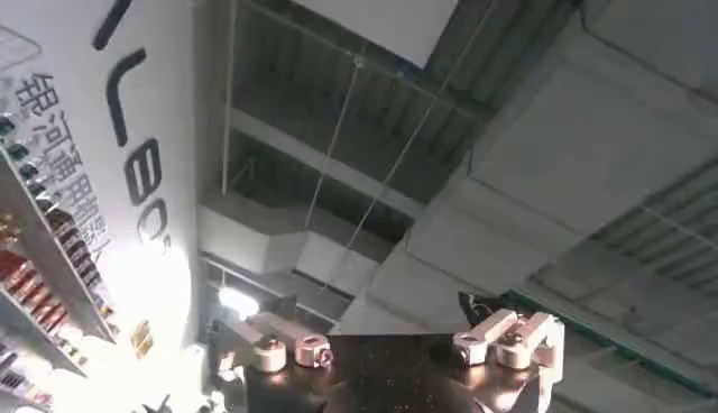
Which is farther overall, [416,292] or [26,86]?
[416,292]

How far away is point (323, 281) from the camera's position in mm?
6779

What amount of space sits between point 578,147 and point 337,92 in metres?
3.042

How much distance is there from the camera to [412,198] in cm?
406.1

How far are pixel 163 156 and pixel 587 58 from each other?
3.644 meters

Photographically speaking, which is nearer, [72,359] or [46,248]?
[46,248]

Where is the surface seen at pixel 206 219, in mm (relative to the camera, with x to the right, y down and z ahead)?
(-2411, 85, 5712)

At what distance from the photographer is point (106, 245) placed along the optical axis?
3.541 metres

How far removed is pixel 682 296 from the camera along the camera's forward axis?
4.151 m

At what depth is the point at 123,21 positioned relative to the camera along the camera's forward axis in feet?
7.353

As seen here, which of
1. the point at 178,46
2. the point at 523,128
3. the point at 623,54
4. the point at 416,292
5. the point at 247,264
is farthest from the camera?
the point at 247,264

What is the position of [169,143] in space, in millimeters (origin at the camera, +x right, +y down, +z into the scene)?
(-1921, -702, 3668)

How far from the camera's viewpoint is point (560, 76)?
6.062 feet

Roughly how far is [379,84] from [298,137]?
3.503ft

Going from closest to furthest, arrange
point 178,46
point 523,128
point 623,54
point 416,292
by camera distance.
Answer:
point 623,54 < point 523,128 < point 178,46 < point 416,292

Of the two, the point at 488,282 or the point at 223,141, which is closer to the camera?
the point at 488,282

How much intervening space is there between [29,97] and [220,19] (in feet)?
6.094

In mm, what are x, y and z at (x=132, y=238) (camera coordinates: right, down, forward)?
(-2507, 267, 4009)

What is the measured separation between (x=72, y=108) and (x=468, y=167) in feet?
8.393

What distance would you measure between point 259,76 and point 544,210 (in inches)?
142.92

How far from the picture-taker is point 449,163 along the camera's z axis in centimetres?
447.8

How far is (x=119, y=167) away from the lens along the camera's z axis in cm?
304.5

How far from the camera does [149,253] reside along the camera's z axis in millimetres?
4661
